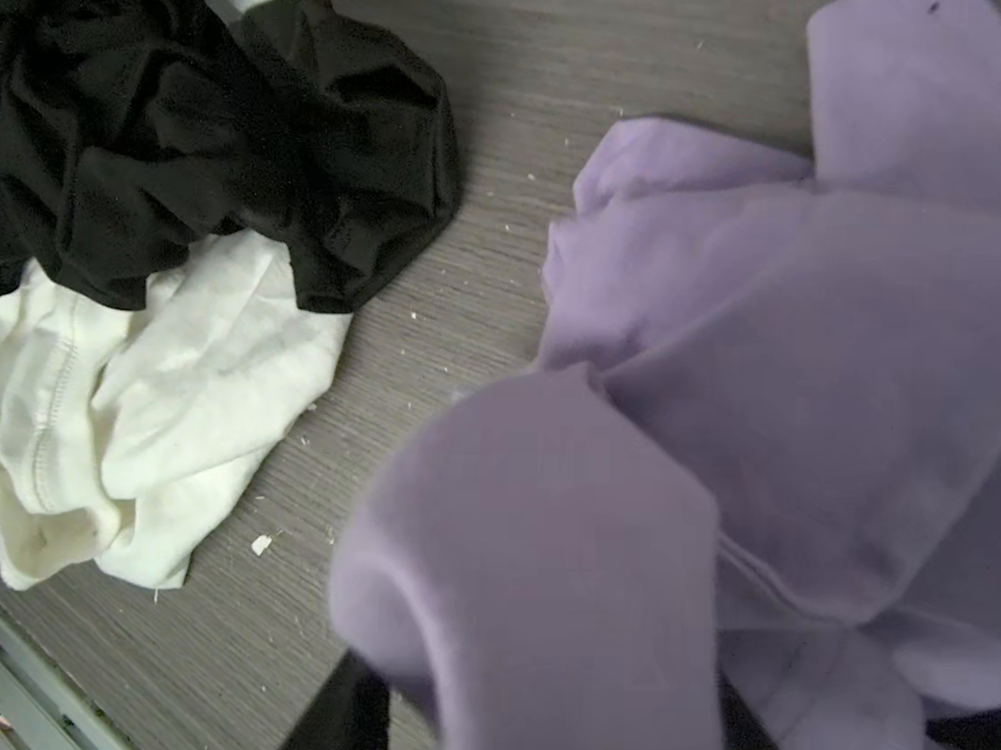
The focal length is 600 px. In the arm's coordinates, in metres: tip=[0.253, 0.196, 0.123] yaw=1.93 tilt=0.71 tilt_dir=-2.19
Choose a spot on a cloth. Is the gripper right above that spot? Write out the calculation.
Cloth: pixel (910, 346)
Where the gripper would land: (523, 652)
Offset right in the image ≈ 0.060 m
Offset up in the image ≈ 0.045 m
Image right, in the arm's axes = (cos(yaw), sin(yaw)) = (cos(1.93), sin(1.93)) = (-0.352, 0.936)
Image up, in the arm's axes = (-sin(yaw), cos(yaw)) = (-0.936, -0.352)
Move = offset right × image right + offset up × image up = 0.060 × (-0.352, 0.936) + 0.045 × (-0.936, -0.352) = (-0.063, 0.040) m
Goal = tip + move = (0.253, 0.196) + (-0.063, 0.040) = (0.190, 0.236) m
Distance to move = √((-0.063)² + 0.040²) = 0.075 m
Lined up (within 0.02 m)? 0.075 ≥ 0.02, so no
